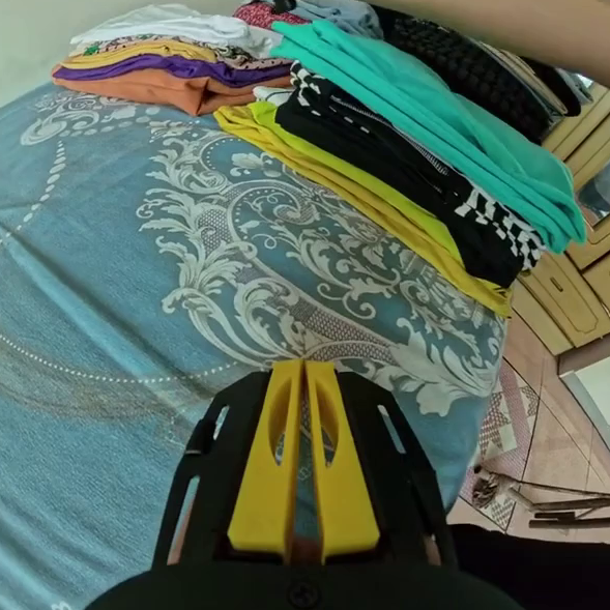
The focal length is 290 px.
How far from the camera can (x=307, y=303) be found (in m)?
0.263

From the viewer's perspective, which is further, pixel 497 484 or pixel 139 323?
pixel 497 484

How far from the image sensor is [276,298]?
25.9 centimetres

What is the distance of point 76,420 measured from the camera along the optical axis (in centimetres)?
16.4

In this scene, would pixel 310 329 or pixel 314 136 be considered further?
pixel 314 136

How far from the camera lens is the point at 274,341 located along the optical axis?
0.234 m

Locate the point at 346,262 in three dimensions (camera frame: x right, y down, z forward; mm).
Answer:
(42, -44, 301)

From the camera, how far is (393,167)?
0.321 metres

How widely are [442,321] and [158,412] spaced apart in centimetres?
28.3

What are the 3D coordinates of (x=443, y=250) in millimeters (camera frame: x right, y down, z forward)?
(168, -73, 337)

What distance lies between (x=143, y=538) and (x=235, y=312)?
18.7cm

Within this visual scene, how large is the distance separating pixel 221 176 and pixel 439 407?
34.8 cm

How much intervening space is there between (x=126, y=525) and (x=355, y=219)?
0.374 meters

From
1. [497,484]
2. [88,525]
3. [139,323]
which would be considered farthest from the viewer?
[497,484]

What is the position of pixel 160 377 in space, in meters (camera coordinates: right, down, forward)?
(-0.110, 0.050, 0.198)

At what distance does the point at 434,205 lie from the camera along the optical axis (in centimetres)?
31.7

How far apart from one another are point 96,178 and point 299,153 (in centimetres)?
25.9

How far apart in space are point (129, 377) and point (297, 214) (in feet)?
0.780

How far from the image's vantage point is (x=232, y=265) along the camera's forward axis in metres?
0.268

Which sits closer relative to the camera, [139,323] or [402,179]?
[139,323]

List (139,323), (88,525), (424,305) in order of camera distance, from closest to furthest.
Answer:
1. (88,525)
2. (139,323)
3. (424,305)

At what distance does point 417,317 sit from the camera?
0.283 metres

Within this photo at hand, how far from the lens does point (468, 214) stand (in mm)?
299
